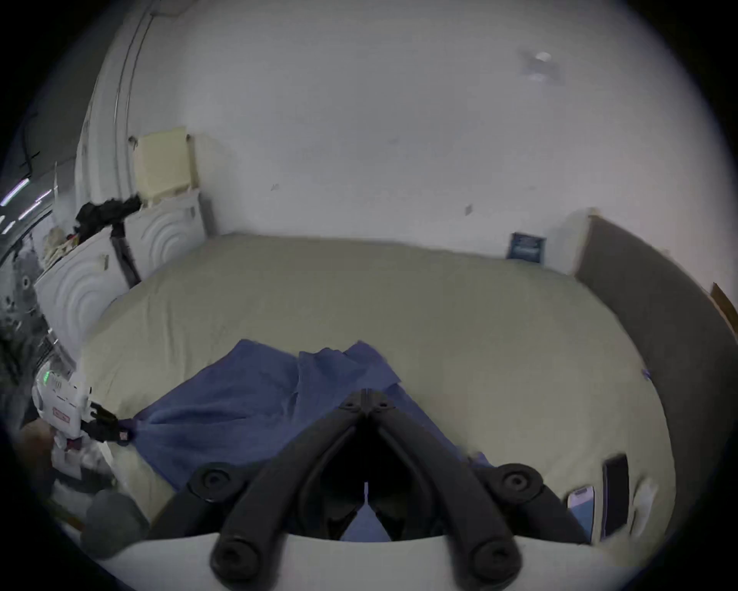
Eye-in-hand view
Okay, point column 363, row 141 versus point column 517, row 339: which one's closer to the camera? point column 517, row 339
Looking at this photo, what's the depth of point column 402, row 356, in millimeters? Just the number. 406
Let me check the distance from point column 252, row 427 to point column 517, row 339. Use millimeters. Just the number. 560
